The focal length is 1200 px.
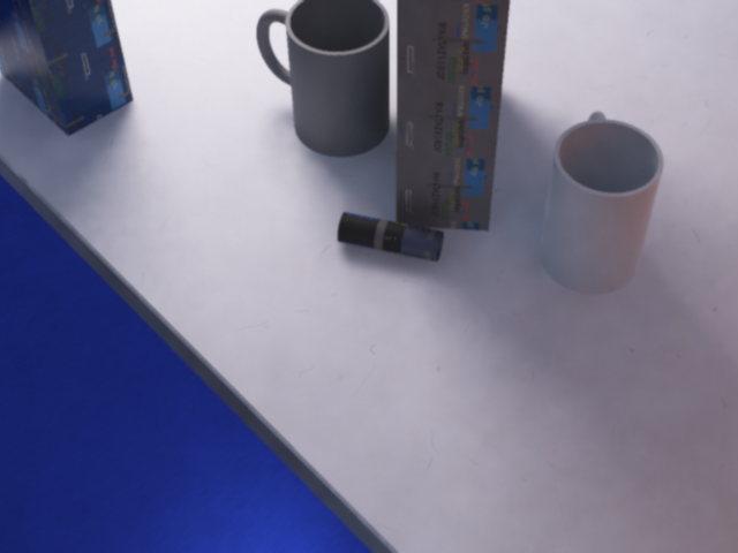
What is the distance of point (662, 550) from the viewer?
2.217 feet

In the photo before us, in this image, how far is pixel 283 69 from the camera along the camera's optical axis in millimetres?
897

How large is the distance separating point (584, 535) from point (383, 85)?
0.35 metres

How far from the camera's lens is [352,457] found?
28.26 inches

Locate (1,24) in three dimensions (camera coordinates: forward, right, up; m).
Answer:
(0.872, -0.264, 0.181)

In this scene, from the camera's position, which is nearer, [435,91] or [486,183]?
[435,91]

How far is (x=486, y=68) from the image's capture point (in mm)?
717

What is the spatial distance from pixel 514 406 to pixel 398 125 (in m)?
0.19

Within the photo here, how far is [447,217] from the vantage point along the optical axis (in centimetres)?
82.3

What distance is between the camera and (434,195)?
80.7 cm

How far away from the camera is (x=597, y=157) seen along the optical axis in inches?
30.94

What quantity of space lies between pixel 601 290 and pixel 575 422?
0.341ft

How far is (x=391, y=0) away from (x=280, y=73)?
0.15 m

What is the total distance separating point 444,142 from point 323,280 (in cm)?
12.5

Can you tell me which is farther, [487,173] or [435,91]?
[487,173]

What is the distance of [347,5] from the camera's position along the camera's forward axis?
0.86m

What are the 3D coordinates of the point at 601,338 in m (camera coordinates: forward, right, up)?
(0.771, 0.150, -0.040)

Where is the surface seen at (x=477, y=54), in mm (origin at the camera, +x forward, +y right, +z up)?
(710, 65, 132)

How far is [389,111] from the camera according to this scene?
884 mm

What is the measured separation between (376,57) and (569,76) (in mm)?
188
